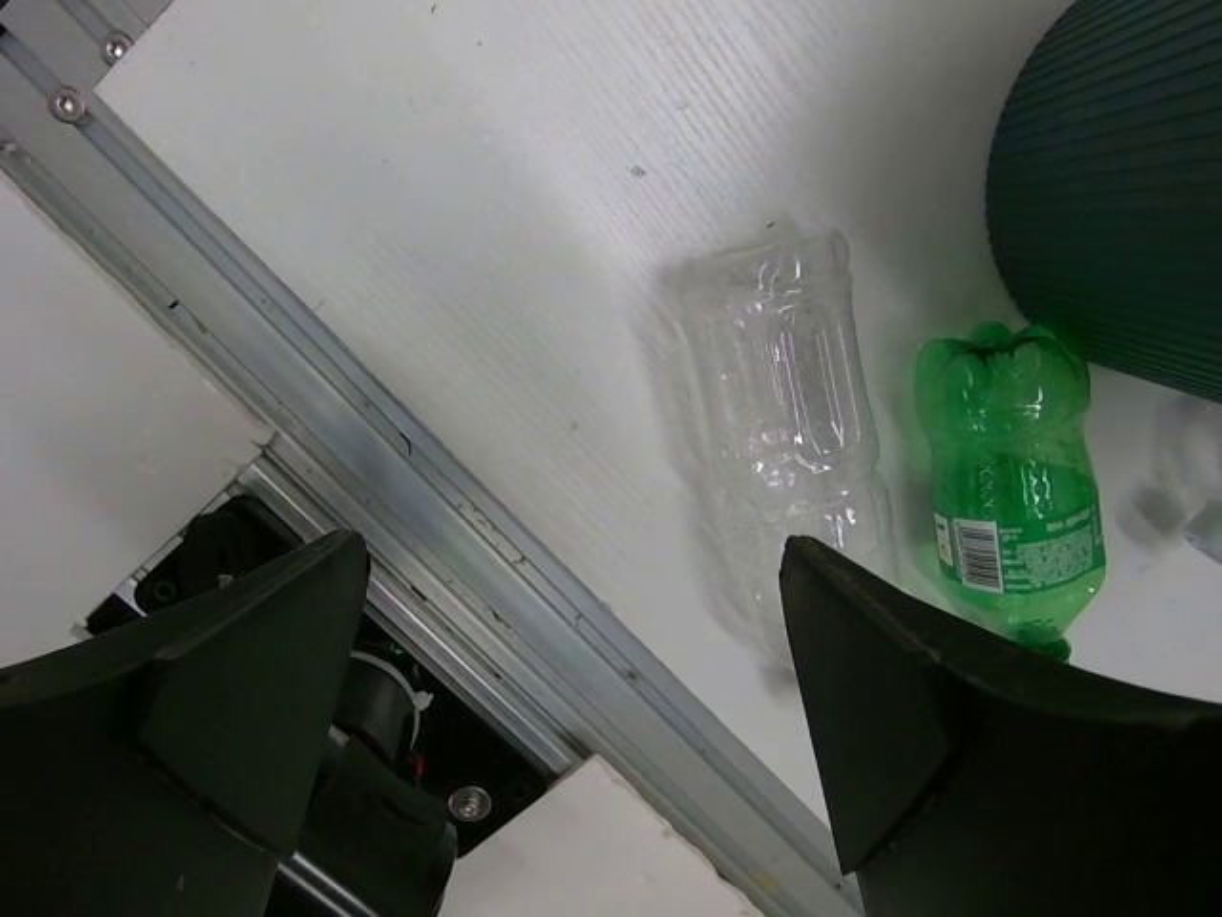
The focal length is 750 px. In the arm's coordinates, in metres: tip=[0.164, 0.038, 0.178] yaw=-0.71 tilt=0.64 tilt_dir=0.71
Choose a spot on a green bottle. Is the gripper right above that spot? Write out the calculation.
Green bottle: pixel (1003, 400)
Where the gripper would land: (542, 403)
Offset right in the image ≈ 0.166 m
Offset up in the image ≈ 0.007 m
Image right, in the arm's axes = (cos(yaw), sin(yaw)) = (cos(-0.71), sin(-0.71)) = (0.758, -0.652)
Image up, in the arm's axes = (-sin(yaw), cos(yaw)) = (0.652, 0.758)
Move = offset right × image right + offset up × image up = 0.166 × (0.758, -0.652) + 0.007 × (0.652, 0.758) = (0.130, -0.103) m
Target = tip + move = (0.164, 0.038) + (0.130, -0.103) = (0.294, -0.065) m
Distance to move = √(0.130² + (-0.103)²) = 0.166 m
Lined up (within 0.02 m)? 0.166 ≥ 0.02, so no
